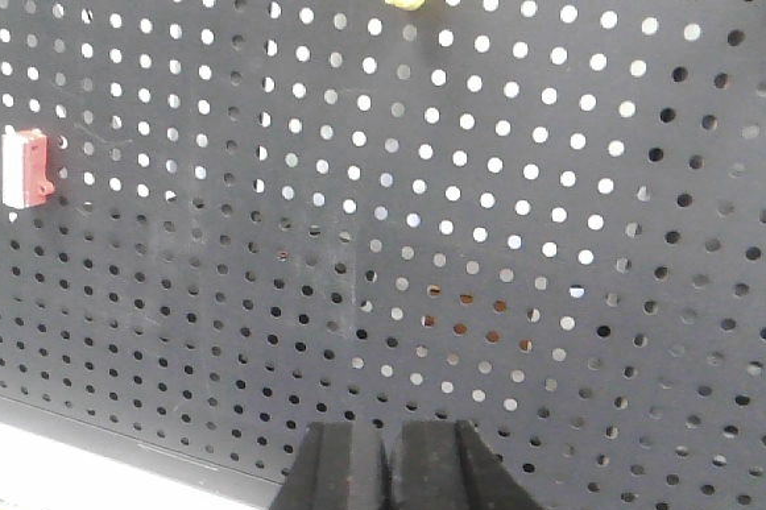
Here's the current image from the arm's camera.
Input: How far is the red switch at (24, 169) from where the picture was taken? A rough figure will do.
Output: 34 centimeters
